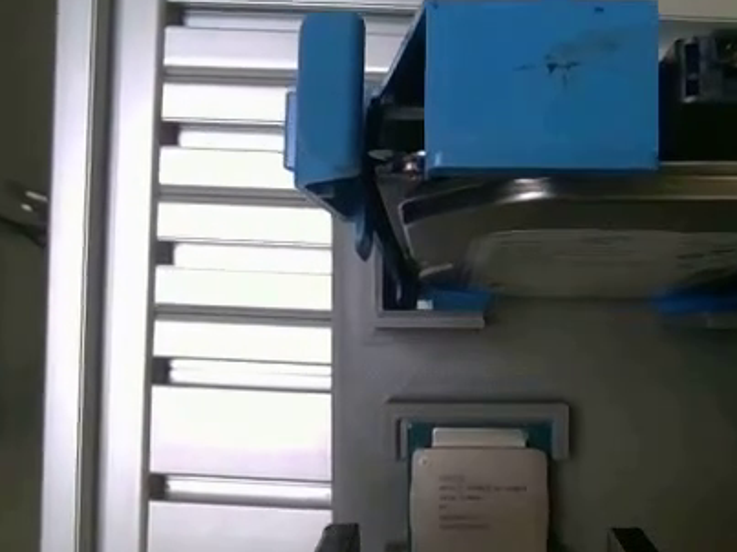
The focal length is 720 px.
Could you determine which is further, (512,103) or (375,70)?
(375,70)

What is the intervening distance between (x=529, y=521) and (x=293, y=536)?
0.081m

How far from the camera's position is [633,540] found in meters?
0.130

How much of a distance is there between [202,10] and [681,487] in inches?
8.83

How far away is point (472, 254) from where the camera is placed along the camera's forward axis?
0.135 metres

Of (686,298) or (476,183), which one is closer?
(476,183)

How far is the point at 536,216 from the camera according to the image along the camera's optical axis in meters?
0.100

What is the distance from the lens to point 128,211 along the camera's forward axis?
0.830ft

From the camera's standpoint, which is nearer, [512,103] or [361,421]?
[512,103]

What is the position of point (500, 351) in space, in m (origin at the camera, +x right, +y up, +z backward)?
(0.042, -0.024, -0.228)

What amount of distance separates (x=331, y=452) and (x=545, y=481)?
0.069 metres

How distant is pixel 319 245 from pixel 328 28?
169 millimetres

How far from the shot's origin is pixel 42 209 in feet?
3.533

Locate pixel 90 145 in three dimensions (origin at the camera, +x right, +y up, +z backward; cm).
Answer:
(-9.3, 4.3, -25.4)

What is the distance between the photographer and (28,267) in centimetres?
109.6

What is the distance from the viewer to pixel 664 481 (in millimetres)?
219

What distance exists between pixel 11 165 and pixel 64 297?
3.139 ft

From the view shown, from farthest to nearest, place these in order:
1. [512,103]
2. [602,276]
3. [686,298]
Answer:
[686,298] > [602,276] > [512,103]

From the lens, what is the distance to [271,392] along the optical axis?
24.3 centimetres

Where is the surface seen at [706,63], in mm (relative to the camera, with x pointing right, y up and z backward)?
(40, 25, -84)

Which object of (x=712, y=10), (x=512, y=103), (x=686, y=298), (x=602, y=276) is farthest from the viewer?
(x=712, y=10)

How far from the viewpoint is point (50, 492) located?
0.806 ft

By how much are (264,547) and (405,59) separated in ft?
0.641
